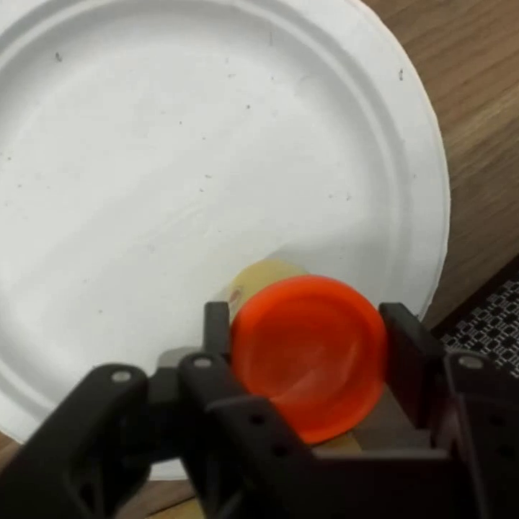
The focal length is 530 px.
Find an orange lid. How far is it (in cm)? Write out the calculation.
Pixel: (308, 332)
Edge pixels: (253, 296), (373, 404)
Apparent span = sqrt((373 - 253)**2 + (404 - 296)**2) = 161 px
True span ~ 4.7 cm
Depth = focal length * true span / apparent span = 530 * 4.7 / 161 = 15.5 cm
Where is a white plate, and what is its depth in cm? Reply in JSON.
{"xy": [140, 143], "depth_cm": 21.4}
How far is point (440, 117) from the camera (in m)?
0.222
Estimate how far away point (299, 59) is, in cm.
20.3
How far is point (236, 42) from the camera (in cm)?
20.2
